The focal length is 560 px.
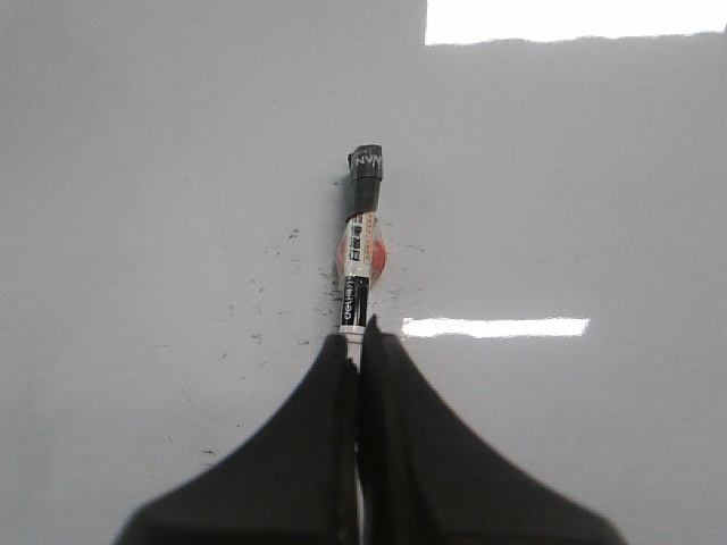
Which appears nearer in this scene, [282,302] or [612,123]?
[282,302]

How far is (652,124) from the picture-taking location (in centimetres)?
36.0

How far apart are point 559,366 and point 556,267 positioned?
0.059 metres

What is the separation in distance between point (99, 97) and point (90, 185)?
6.0 cm

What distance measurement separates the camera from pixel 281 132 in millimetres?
359

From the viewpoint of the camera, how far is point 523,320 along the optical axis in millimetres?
334

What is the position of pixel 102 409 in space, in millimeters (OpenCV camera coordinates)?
(-150, 93, 323)

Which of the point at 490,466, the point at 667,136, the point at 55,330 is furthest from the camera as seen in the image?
the point at 667,136

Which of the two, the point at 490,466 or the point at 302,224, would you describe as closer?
the point at 490,466

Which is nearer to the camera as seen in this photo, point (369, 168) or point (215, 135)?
point (369, 168)

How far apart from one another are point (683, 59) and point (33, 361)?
1.468 ft

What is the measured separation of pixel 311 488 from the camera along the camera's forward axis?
0.206 feet

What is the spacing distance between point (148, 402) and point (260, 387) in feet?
0.213

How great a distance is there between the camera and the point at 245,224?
1.135 ft

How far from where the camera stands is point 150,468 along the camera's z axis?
31.5 centimetres

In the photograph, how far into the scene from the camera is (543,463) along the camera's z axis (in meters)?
0.316

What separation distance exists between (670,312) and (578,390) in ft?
0.241

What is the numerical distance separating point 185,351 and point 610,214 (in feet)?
0.891

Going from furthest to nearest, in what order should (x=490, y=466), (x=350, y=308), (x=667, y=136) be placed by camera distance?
(x=667, y=136) → (x=350, y=308) → (x=490, y=466)

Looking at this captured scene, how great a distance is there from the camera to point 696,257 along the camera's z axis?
0.342m

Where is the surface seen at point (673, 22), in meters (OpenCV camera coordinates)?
(0.206, -0.150, 0.375)

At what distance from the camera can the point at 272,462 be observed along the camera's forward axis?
2.76 inches

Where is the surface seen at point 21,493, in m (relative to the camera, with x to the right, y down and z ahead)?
(-0.192, 0.138, 0.313)
